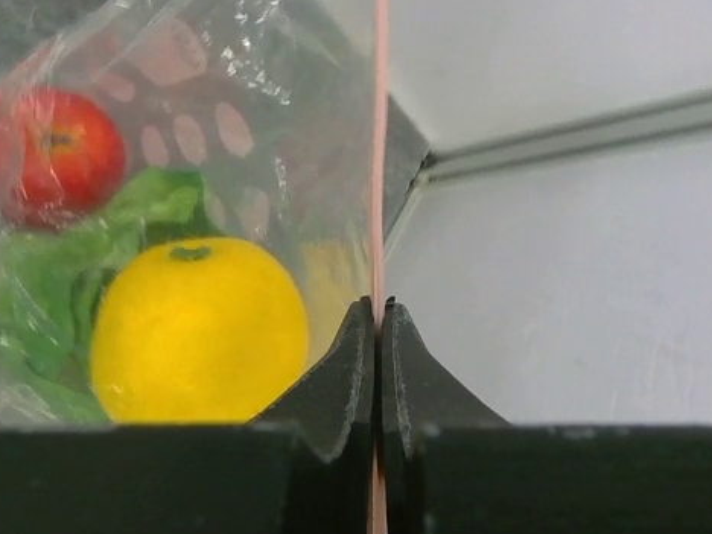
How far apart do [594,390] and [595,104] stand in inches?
10.54

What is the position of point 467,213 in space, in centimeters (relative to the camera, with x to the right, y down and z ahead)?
(11.3, -5.4, 59.2)

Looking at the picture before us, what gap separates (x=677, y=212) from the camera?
0.430 meters

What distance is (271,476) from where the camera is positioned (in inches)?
1.35

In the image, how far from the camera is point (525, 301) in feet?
1.544

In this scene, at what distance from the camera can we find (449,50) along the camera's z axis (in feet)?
1.770

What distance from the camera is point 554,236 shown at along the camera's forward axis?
19.49 inches

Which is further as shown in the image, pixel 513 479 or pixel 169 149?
pixel 169 149

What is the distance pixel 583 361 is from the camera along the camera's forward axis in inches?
15.94

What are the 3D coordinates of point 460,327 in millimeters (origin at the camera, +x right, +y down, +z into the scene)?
(88, 51, 499)

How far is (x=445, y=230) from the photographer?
59.7 centimetres

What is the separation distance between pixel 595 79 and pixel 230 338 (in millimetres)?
430

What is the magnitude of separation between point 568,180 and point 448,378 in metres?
0.473

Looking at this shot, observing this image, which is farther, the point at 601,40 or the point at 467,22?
the point at 467,22

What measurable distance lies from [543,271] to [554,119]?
0.163 meters

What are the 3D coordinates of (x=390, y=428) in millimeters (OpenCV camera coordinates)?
(5, 22, 80)

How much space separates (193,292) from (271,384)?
4.0 centimetres

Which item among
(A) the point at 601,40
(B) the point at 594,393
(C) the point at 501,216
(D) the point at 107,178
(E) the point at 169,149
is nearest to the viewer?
(D) the point at 107,178

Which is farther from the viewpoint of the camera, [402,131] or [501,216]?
[402,131]

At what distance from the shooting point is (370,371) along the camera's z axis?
10.5 cm

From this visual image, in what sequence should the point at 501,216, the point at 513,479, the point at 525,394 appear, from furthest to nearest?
the point at 501,216
the point at 525,394
the point at 513,479

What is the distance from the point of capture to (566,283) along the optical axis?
0.456 meters

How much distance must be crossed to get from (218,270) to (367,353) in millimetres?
105
